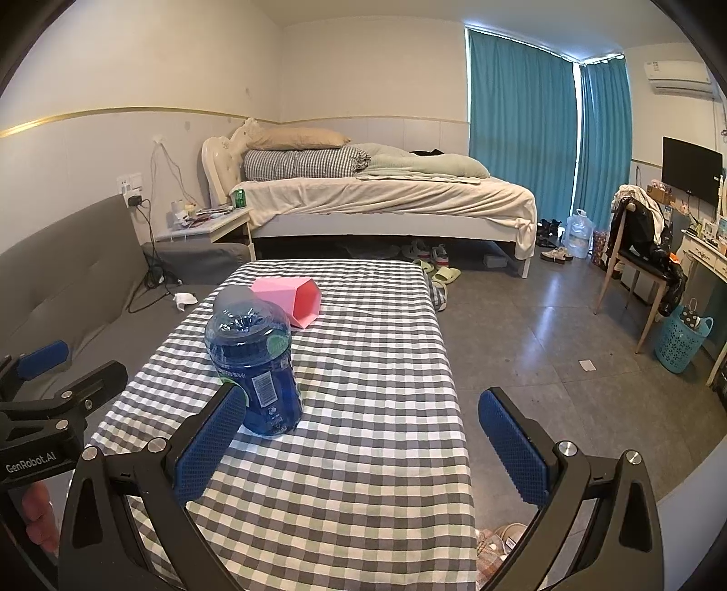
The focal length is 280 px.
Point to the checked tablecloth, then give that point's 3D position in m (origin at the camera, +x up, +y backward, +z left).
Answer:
(386, 364), at (-0.067, -0.317, -0.029)

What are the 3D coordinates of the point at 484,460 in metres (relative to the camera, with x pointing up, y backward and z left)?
(-0.454, -0.677, -0.361)

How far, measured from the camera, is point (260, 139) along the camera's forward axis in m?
1.733

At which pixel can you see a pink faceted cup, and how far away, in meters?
(291, 296), 0.355 meters

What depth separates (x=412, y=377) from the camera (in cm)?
29.7

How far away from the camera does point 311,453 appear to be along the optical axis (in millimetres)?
216

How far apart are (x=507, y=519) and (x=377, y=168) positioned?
216.5 cm

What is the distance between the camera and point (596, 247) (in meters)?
2.034

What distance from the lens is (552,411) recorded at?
0.782 m

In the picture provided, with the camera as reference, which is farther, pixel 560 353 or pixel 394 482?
pixel 560 353

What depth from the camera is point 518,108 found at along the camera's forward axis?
2.342 meters

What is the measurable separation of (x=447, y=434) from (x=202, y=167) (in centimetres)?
200.6

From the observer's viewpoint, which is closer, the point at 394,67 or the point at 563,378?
the point at 563,378

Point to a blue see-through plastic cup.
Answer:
(255, 364)

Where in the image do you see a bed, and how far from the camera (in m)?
[386, 196], 1.573 m

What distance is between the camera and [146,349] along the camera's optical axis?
632 mm

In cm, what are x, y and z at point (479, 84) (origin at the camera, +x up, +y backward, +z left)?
(257.1, -227.0, -136.6)

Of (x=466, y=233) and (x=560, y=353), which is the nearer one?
(x=560, y=353)

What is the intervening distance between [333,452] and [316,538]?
0.267 feet

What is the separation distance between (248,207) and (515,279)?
71.16 inches

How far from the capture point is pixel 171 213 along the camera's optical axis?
1272mm
